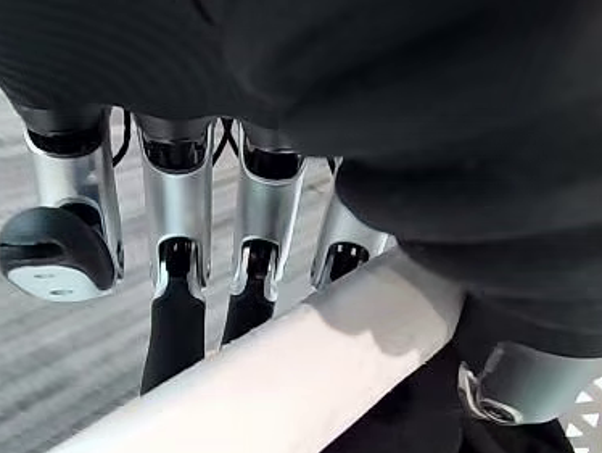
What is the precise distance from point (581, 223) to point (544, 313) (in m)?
0.020

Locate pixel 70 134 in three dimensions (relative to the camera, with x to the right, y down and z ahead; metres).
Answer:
(-0.050, -0.019, 0.108)

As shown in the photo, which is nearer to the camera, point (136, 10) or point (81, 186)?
point (136, 10)

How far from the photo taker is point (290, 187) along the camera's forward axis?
144mm

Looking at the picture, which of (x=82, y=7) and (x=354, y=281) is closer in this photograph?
(x=82, y=7)

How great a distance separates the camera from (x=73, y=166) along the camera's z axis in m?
0.110

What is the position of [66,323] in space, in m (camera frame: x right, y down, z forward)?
(-0.321, 0.133, 0.649)

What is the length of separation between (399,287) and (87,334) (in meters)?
0.660

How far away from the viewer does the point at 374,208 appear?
2.60 inches

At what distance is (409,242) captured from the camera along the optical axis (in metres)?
0.068

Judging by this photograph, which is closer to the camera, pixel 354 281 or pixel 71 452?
pixel 71 452

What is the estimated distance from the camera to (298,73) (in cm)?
5.4

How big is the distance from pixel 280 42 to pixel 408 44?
1.3cm

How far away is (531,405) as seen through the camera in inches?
3.44

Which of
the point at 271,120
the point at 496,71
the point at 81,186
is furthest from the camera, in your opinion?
the point at 81,186

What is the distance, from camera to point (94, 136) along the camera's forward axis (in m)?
0.111

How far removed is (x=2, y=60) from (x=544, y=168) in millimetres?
78

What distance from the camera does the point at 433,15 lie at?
1.79 inches

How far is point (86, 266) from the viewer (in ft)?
0.374

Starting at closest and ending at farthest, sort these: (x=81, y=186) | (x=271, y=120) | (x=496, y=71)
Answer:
(x=496, y=71) → (x=271, y=120) → (x=81, y=186)

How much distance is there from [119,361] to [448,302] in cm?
66.3

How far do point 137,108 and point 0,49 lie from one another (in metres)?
0.021

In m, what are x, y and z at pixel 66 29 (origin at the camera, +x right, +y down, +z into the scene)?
(-0.031, -0.025, 0.068)
